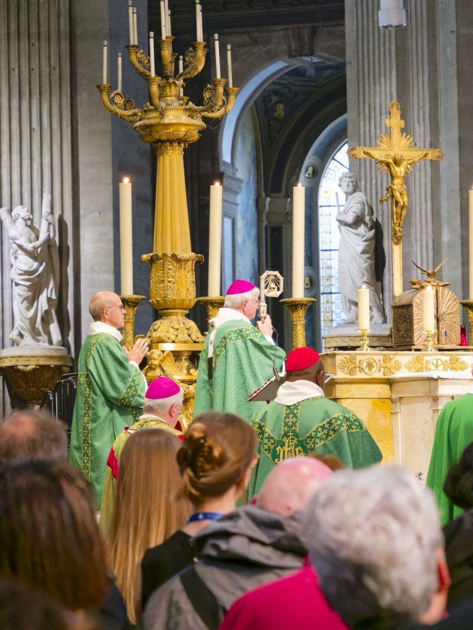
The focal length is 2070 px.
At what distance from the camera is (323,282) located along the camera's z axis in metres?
46.4

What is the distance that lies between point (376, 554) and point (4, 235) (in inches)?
917

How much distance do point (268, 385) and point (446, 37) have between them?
14.5 metres

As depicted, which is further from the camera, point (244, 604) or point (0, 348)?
point (0, 348)

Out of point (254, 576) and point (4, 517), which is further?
point (254, 576)

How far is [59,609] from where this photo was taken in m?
2.32

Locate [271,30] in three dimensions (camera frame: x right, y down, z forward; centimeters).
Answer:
(65, -527, 3842)

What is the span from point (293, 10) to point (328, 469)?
1317 inches

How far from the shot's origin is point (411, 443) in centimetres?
1316

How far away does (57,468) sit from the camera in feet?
11.8

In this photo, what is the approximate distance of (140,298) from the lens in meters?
11.9

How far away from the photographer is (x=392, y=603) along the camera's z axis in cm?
295

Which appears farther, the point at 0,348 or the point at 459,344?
the point at 0,348

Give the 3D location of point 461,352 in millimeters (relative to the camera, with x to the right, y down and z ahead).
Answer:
(1514, 249, 13888)

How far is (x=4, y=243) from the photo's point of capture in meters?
26.0

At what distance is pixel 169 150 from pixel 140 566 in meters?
7.19

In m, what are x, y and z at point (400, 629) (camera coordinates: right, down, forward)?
(0.22, 0.43, 2.82)

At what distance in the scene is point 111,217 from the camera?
1019 inches

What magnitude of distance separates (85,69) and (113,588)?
72.6 ft

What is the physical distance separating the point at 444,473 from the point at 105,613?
574 cm

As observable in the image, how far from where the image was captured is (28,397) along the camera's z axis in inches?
1008

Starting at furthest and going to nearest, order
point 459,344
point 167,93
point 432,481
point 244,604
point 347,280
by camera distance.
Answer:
point 347,280 → point 459,344 → point 167,93 → point 432,481 → point 244,604

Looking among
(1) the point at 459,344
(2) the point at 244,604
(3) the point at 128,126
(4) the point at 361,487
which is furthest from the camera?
(3) the point at 128,126
